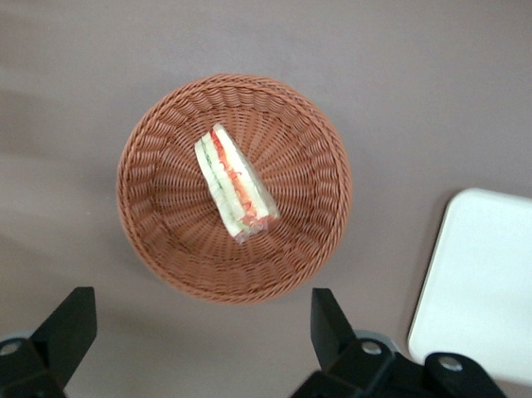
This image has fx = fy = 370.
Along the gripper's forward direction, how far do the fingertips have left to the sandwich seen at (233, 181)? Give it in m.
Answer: 0.253 meters
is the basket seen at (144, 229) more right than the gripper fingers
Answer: no
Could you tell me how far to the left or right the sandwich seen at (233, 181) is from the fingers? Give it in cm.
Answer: 1.3 centimeters to the right
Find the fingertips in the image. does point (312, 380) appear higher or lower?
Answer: lower
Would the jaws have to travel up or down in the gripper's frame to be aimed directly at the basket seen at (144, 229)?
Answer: down
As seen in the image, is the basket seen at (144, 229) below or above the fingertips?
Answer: above
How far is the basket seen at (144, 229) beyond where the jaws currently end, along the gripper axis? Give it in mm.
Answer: 313 millimeters
